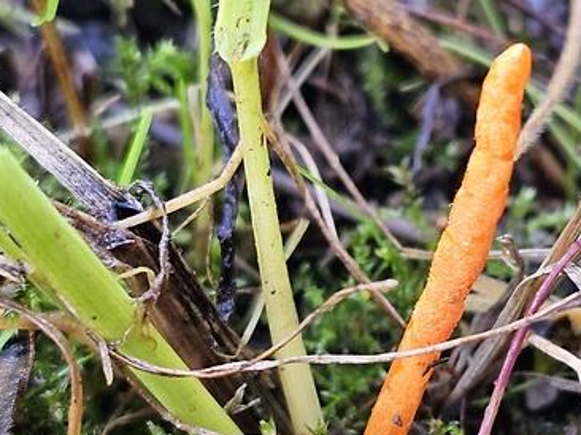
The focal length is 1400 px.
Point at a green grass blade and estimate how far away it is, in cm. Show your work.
Position in the image: (319, 37)
Opposite edges: (270, 26), (377, 42)
Apparent span = √((377 − 270)² + (42 − 26)²) = 108 px
Actual span ≈ 1.3 cm
Distance from the camera = focal length × actual span ÷ apparent span = 1400 × 1.3 ÷ 108 = 16.9 cm
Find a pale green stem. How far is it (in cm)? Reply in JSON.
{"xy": [272, 254], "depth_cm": 12.4}
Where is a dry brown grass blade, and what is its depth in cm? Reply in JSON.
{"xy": [562, 242], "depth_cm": 12.9}
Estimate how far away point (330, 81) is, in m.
0.176
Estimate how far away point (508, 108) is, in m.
0.108
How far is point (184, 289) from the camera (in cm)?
12.5
